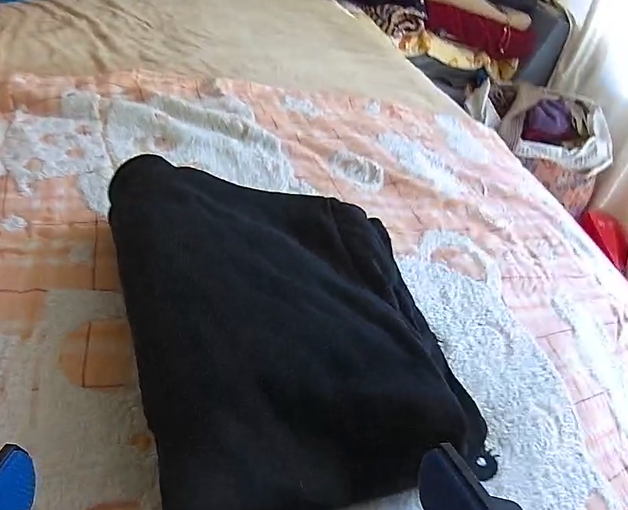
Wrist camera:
* **the spot at pixel <312, 494> depth estimate:** 209 millimeters
* **the black garment located at <279, 355> depth estimate:** 229 millimeters
* **the spot at pixel <1, 210> depth estimate:** 327 millimeters
* **the spot at pixel <621, 172> depth estimate:** 1483 millimeters
* **the spot at pixel <553, 34> depth estimate:** 1639 millimeters
* **the spot at pixel <348, 428> depth estimate:** 228 millimeters
* **the spot at pixel <387, 279> depth from viewpoint:** 316 millimeters
